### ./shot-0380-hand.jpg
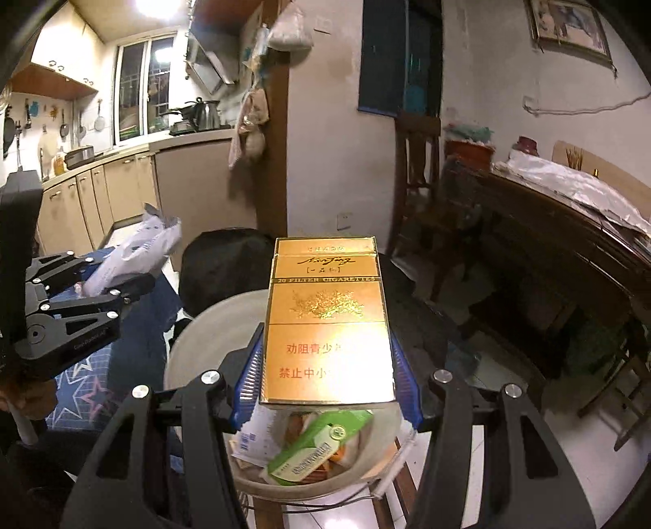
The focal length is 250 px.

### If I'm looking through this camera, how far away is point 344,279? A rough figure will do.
Estimated at 5in.

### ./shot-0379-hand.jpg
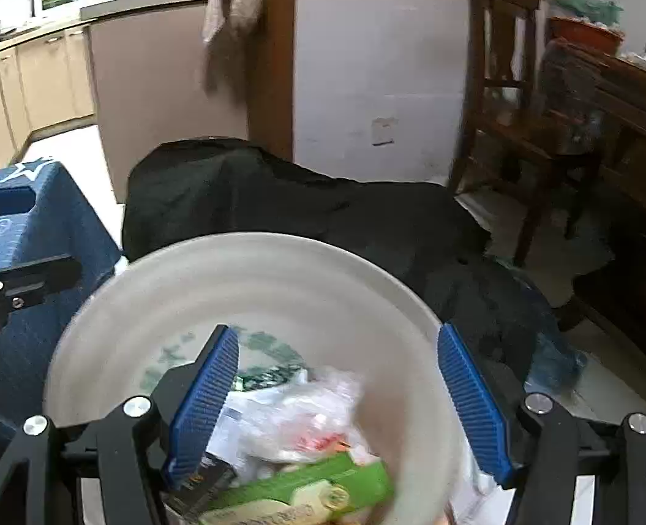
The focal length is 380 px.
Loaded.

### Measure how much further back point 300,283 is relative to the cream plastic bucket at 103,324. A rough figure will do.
The gap is 3in.

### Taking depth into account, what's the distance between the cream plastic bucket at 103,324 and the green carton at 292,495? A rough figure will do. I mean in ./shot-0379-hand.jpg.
About 7in, straight-line.

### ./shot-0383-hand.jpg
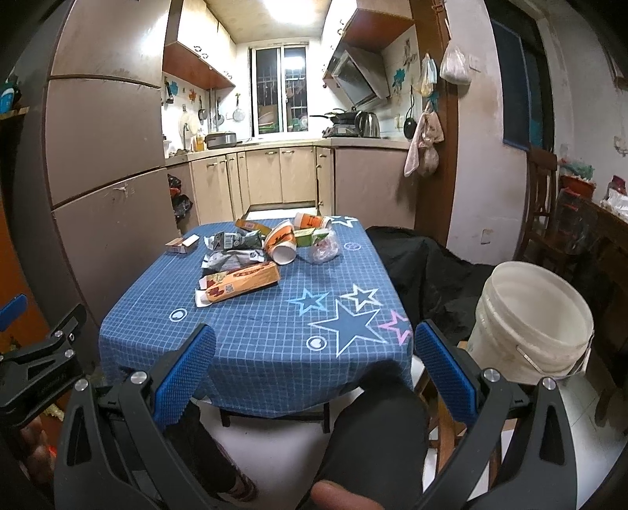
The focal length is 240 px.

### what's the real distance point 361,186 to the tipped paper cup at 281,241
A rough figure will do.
My estimate is 37in.

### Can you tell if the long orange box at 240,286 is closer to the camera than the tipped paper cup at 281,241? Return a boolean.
True

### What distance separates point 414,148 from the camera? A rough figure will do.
About 41in from the camera.

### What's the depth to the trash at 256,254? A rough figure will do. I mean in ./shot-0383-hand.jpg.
Roughly 20in.

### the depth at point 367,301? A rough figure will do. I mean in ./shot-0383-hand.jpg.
Its depth is about 16in.

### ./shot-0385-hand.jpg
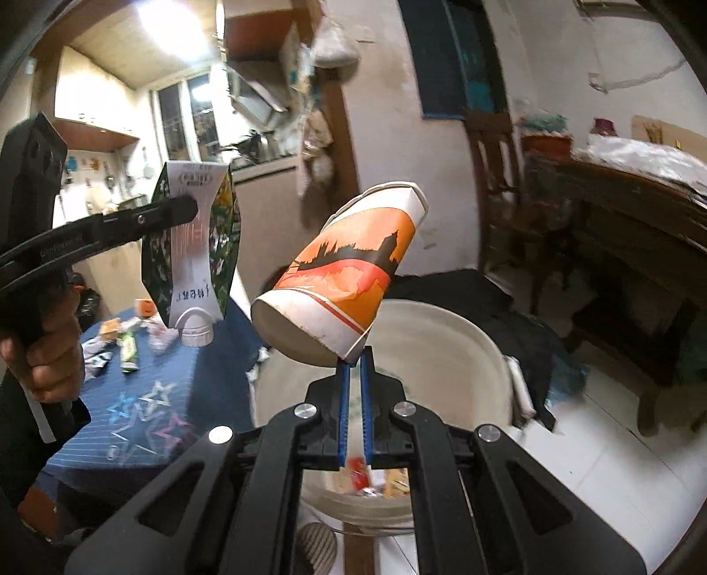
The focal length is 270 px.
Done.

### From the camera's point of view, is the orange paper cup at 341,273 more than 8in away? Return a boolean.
False

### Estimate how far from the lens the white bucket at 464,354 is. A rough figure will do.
The white bucket at 464,354 sits about 11in away.

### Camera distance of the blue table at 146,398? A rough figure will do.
The depth is 12in.

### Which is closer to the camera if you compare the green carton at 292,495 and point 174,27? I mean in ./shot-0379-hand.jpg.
The green carton at 292,495 is nearer.

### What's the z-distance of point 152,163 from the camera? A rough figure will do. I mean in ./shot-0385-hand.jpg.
Close to 85in.

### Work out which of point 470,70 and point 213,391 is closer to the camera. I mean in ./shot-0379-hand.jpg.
I'd say point 213,391.

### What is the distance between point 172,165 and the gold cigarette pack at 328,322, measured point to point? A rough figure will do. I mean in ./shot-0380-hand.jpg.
About 48in, straight-line.

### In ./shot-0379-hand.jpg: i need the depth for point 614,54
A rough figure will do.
Depth: 38in.

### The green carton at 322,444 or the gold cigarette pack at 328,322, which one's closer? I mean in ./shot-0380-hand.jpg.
The gold cigarette pack is nearer.

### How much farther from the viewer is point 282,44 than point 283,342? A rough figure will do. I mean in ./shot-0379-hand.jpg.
The gap is 20in.

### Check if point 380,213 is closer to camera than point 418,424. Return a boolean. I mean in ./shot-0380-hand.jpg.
False

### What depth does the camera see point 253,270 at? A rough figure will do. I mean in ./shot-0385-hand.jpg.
The camera is 50in from point 253,270.

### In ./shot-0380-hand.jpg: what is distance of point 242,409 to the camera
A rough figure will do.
Somewhere near 3in.

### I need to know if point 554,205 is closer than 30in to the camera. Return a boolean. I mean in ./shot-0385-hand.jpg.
False

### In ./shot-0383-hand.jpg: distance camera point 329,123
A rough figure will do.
It's 112in away.

